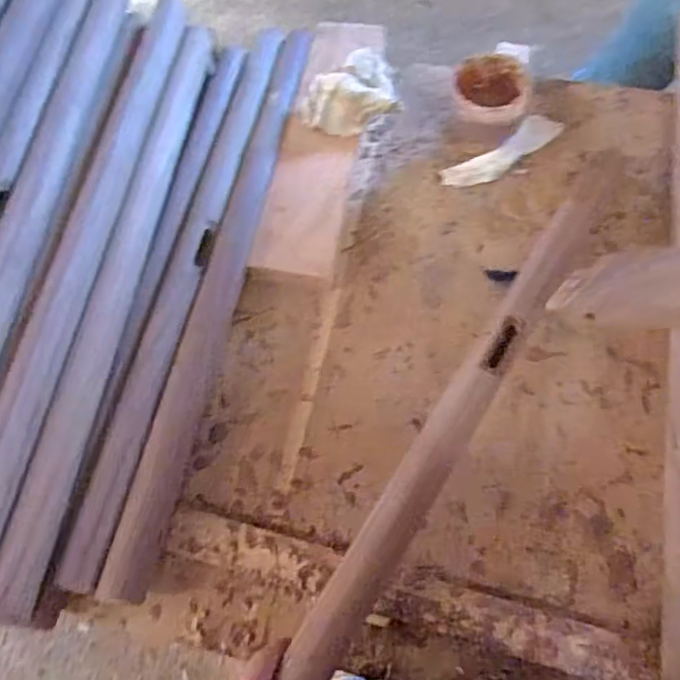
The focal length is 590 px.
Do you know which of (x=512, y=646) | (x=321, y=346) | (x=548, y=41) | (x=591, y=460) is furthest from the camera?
(x=548, y=41)

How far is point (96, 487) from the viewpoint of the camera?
52.7cm

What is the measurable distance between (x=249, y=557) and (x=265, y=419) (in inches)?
5.30

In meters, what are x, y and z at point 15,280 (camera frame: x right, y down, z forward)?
(-0.307, -0.057, 0.562)

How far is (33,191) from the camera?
23.69 inches

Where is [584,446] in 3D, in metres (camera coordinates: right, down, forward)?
(0.232, 0.101, 0.564)

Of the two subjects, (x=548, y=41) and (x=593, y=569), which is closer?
(x=593, y=569)

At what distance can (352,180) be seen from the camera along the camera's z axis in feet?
2.293

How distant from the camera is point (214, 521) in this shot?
0.548m

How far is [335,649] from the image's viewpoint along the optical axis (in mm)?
456

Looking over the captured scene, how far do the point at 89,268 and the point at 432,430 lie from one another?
1.218 feet

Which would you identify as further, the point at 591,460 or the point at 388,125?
the point at 388,125

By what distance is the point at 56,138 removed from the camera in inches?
24.94

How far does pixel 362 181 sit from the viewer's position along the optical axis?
71.1 centimetres

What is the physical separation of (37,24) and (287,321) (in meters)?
0.441

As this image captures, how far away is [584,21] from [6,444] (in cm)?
187.8

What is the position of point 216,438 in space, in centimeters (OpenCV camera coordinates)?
(-12.1, 9.7, 58.3)

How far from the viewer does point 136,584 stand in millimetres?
501

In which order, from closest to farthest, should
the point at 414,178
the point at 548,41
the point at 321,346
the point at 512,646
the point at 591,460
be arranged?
the point at 512,646 < the point at 591,460 < the point at 321,346 < the point at 414,178 < the point at 548,41

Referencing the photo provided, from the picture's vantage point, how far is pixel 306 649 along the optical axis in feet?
1.466

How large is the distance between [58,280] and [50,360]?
8.2 cm

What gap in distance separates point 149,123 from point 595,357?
1.809 ft

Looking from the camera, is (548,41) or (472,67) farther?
(548,41)
